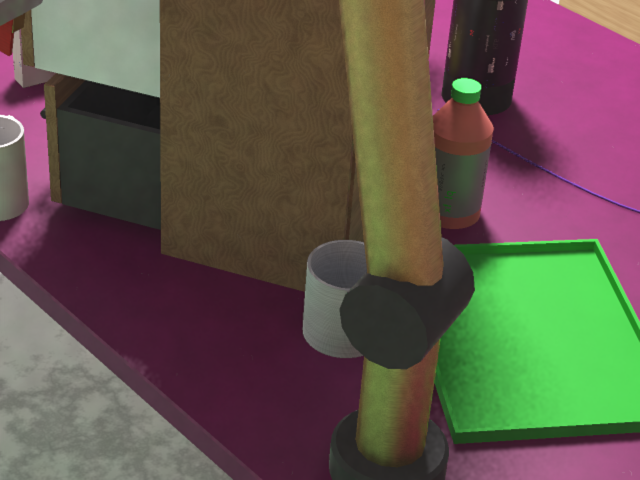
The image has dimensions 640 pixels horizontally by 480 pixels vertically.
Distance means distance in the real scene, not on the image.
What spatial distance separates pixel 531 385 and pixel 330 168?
11.02 inches

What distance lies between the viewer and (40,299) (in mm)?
1443

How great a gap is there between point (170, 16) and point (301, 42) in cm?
12.9

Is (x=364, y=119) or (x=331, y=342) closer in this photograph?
(x=364, y=119)

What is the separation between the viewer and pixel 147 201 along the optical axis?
148.6 cm

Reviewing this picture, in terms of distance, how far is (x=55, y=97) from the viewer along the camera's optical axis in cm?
144.9

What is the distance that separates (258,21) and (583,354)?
17.76 inches

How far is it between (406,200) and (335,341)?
1.082 ft

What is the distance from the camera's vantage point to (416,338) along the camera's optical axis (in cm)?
109.9

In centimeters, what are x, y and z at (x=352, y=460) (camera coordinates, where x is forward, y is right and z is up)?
(121.5, 2.8, -18.7)

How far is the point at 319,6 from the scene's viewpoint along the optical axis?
49.81 inches

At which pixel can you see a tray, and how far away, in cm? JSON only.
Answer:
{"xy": [541, 346], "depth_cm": 140.1}

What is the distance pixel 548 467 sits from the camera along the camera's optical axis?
1.27 metres

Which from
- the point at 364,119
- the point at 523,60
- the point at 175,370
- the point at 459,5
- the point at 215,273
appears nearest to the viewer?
the point at 364,119

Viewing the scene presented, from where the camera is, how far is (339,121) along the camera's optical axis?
132.5 centimetres

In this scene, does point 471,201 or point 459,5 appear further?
point 459,5

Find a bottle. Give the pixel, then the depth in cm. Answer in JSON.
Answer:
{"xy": [461, 155], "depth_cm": 150.1}

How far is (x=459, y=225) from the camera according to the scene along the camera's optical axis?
5.105 feet

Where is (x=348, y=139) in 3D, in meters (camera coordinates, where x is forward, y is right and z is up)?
(1.333, 0.027, 0.094)
